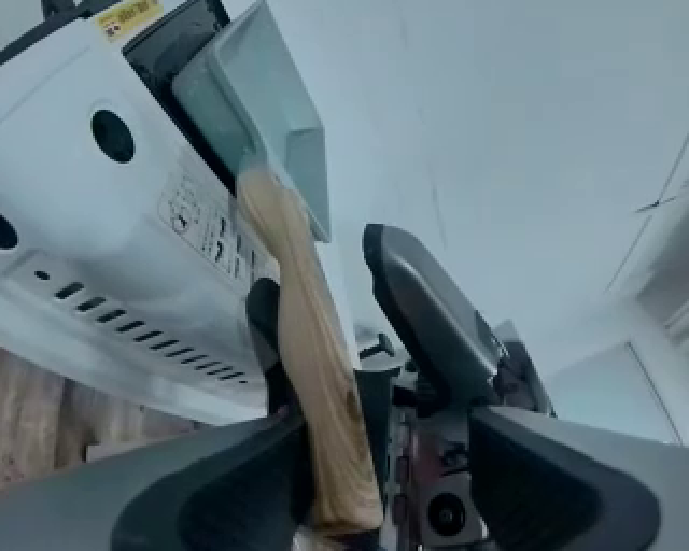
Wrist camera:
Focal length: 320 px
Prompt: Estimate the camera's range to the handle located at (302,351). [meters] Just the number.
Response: 0.09

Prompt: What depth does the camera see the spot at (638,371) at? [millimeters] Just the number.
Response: 1780

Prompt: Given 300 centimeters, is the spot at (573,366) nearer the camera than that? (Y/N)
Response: Y.

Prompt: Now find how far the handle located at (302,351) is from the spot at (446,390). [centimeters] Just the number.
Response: 8

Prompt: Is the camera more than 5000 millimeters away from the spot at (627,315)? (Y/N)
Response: N.

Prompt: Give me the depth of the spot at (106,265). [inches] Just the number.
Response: 4

